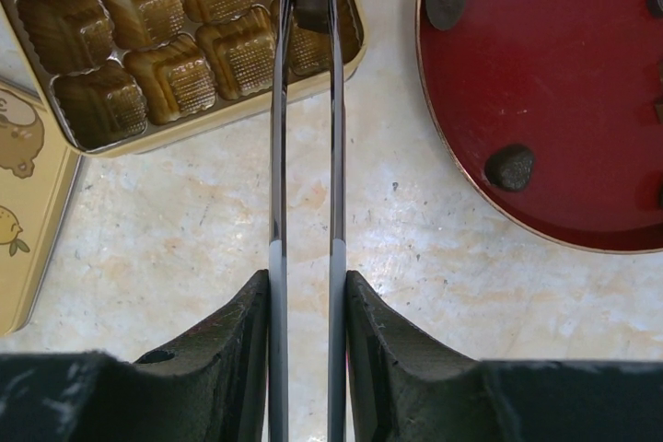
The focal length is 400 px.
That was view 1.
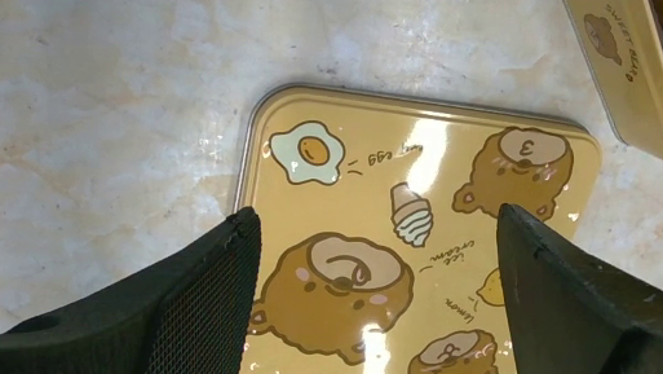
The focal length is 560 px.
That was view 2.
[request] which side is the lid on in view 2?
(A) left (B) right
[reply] (B)
